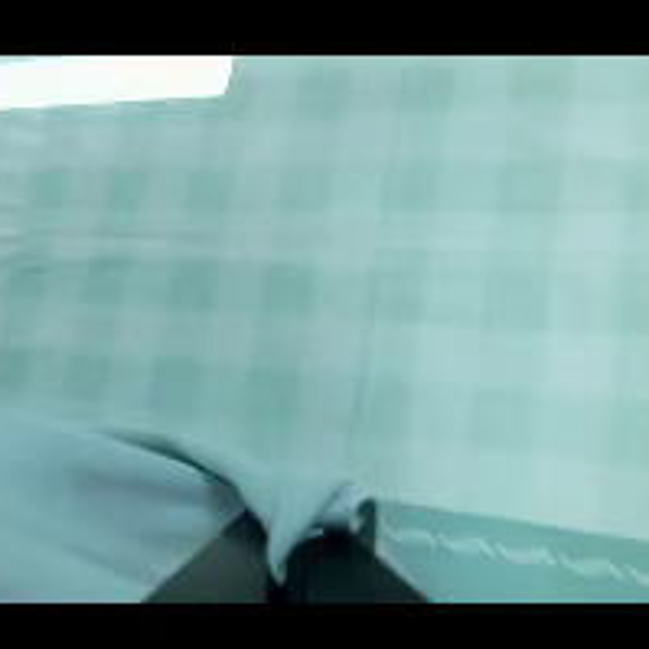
[request] Is the point at [370, 200] out past 10 inches from the camera? (Y/N)
[reply] Y
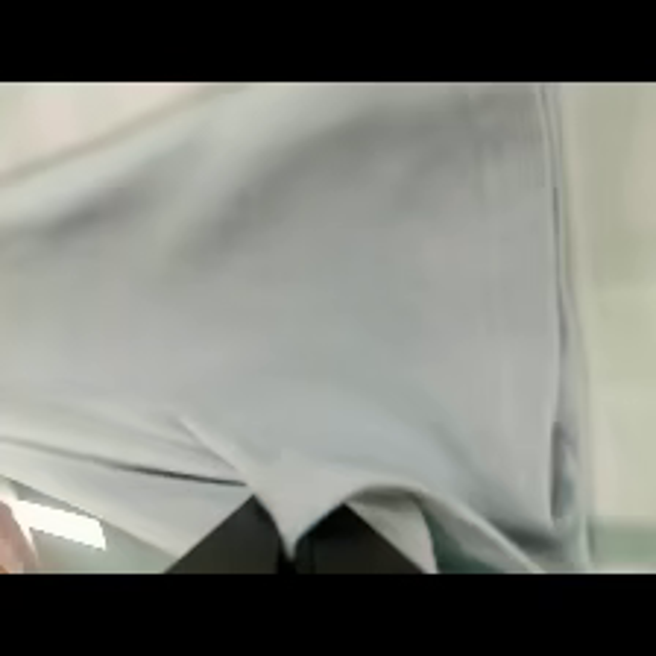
[request] Is the point at [144, 224] out past 8.4 inches from the camera? (Y/N)
[reply] Y
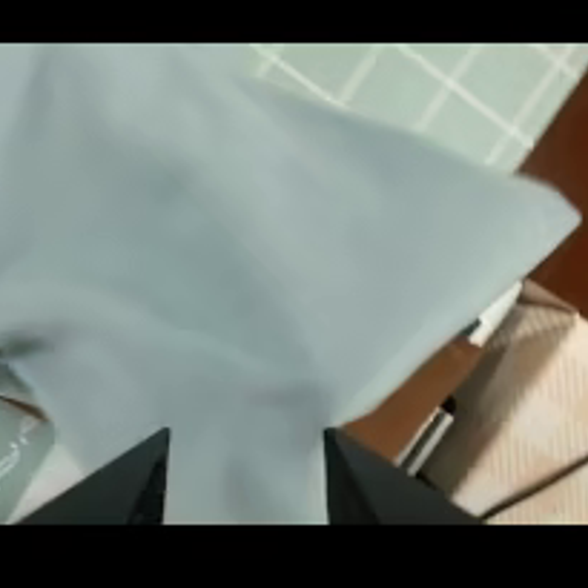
[request] Is the point at [382, 179] out past 10 inches from the camera? (Y/N)
[reply] Y
